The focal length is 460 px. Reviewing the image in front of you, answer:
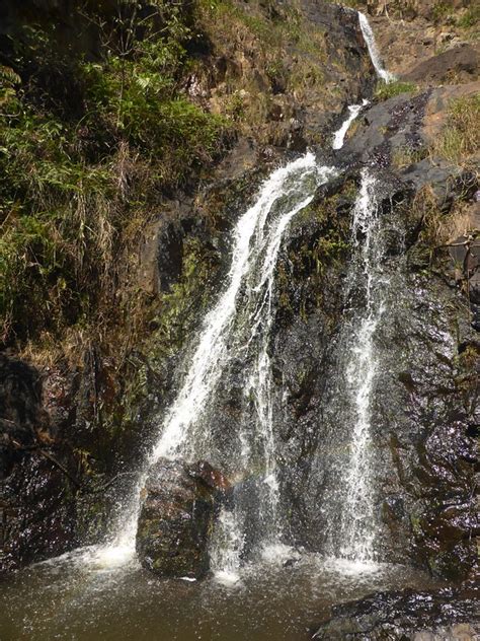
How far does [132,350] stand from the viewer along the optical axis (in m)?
6.36

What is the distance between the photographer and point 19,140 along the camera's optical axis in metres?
6.06

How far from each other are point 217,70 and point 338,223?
567cm

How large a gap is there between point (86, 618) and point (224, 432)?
2451 millimetres

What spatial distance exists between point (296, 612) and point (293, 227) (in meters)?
5.02

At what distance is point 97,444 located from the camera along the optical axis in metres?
5.74

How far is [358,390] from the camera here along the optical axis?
5949 millimetres

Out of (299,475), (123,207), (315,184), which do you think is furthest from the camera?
(315,184)

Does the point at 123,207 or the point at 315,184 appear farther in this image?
the point at 315,184

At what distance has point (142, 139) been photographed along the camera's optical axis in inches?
300

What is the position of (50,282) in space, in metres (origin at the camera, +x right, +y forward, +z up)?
(-2.52, 6.10, 0.50)

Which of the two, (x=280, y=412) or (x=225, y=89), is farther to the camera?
(x=225, y=89)

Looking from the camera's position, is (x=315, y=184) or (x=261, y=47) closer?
(x=315, y=184)

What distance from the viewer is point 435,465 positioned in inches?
202

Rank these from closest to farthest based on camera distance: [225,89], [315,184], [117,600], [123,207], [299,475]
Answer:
[117,600]
[299,475]
[123,207]
[315,184]
[225,89]

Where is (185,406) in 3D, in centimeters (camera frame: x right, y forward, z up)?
(-72, 611, -114)

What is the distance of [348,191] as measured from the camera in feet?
23.8

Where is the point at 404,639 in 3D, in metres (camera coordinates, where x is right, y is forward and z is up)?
(1.25, 3.48, -2.42)

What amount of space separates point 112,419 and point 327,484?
281 centimetres

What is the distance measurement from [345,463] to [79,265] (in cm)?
431

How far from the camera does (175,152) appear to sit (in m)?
7.92

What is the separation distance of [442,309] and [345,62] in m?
11.1

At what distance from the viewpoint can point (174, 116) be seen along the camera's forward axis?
26.3 feet
